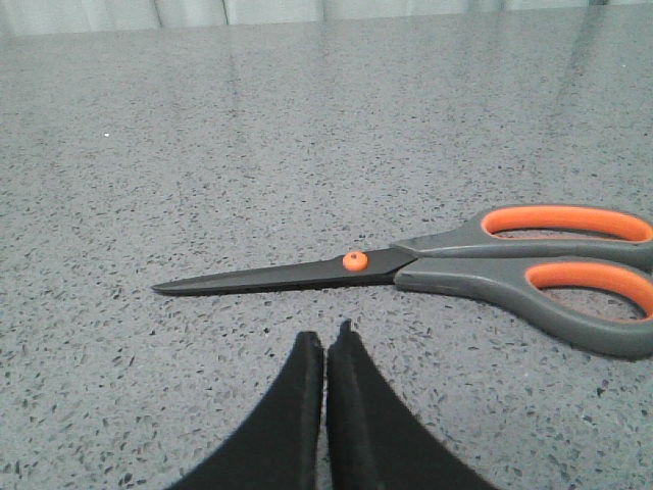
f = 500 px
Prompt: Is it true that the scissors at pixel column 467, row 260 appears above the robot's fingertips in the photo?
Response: Yes.

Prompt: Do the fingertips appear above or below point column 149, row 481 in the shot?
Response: The fingertips appear above point column 149, row 481 in the shot.

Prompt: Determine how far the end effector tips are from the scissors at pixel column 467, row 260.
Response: Around 100 millimeters to the scissors at pixel column 467, row 260.

